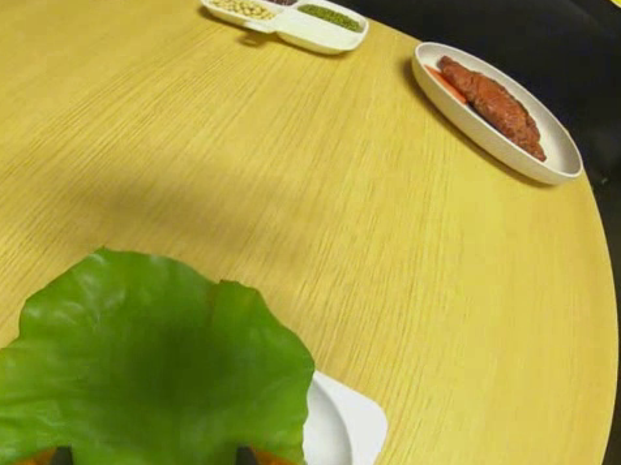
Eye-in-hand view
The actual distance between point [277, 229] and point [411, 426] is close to fourteen centimetres.
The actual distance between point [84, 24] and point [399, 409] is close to forty-four centimetres.
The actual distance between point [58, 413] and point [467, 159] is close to thirty-five centimetres.
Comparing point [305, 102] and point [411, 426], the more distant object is point [305, 102].
